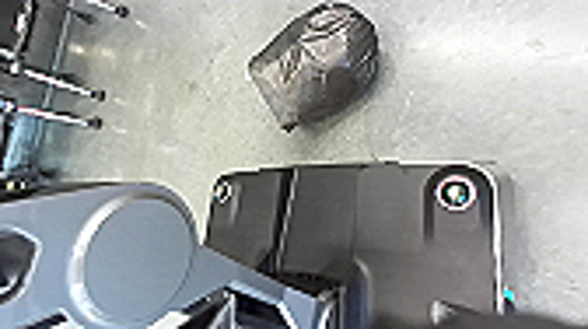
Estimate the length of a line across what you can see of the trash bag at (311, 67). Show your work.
Physical span ≈ 31.5 cm
Edges: (267, 96), (374, 29)
Apparent span = √((374 - 267)² + (96 - 29)²) = 126 px
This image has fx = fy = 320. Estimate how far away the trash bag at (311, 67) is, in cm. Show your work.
Depth = focal length × physical span / apparent span = 320 × 31.5 / 126 = 80.0 cm
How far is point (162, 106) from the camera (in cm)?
151.0
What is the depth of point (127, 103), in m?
1.71
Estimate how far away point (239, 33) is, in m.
1.26
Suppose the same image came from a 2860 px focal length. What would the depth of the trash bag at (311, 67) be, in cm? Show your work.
Depth = focal length × physical span / apparent span = 2860 × 31.5 / 126 = 715.0 cm
